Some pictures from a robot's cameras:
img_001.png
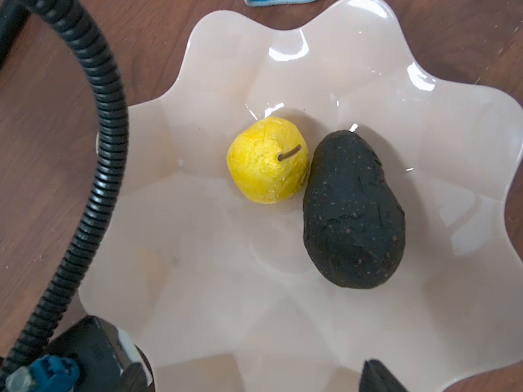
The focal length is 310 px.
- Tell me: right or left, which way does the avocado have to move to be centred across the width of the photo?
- Left
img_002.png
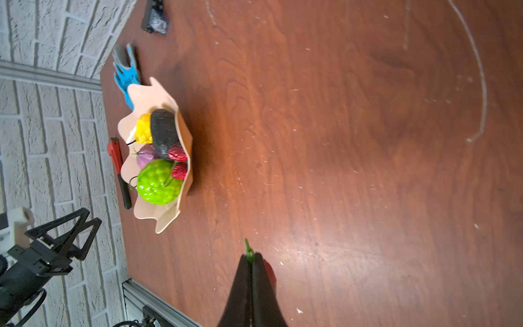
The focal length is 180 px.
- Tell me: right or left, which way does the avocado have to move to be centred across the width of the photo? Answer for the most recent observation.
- Right
